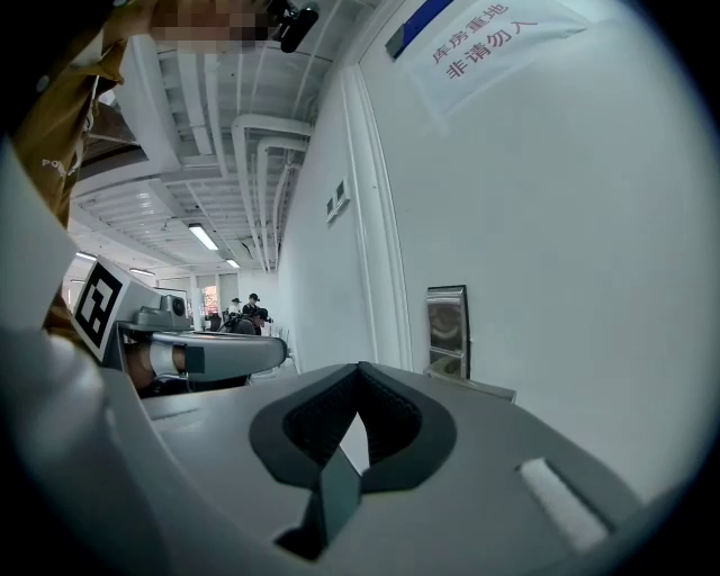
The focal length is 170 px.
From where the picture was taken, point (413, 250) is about 12.1 inches away.
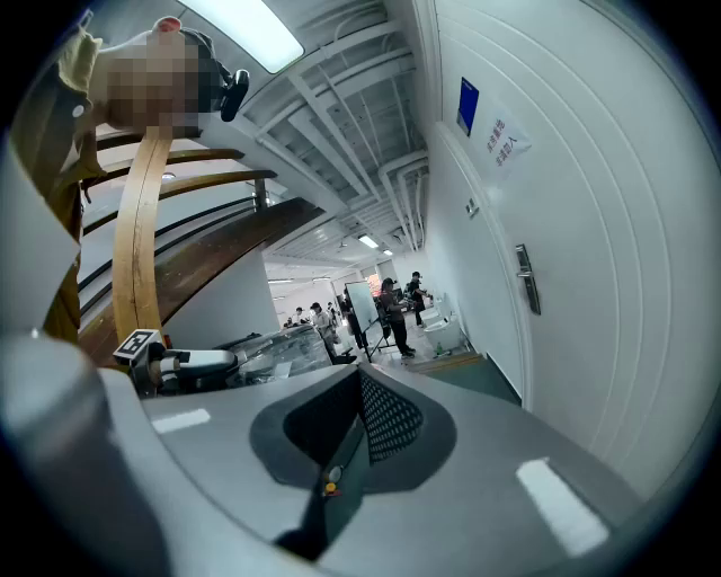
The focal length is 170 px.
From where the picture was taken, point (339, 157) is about 49.6 inches away.
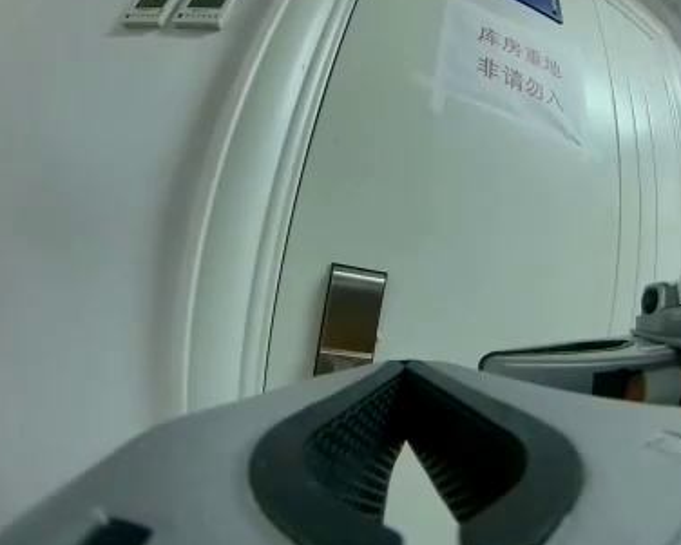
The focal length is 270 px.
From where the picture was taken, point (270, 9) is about 11.4 inches away.
